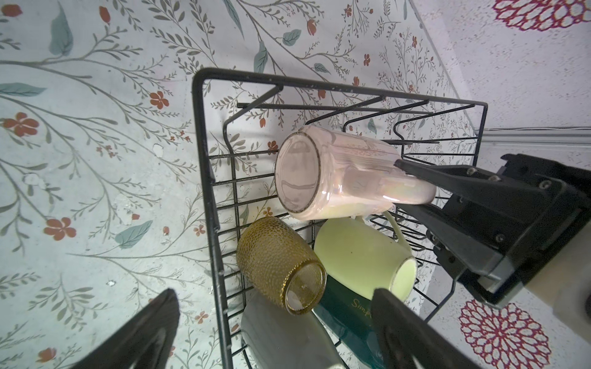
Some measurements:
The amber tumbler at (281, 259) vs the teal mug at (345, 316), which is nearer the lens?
amber tumbler

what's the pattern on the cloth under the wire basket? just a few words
leafy vines with small orange-red flowers

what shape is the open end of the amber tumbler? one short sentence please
the open end of the tumbler is round.

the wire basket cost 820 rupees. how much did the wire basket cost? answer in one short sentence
the wire basket cost 820 rupees.

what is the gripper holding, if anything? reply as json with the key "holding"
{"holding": "pink mug"}

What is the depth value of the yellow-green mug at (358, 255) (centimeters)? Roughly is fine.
24

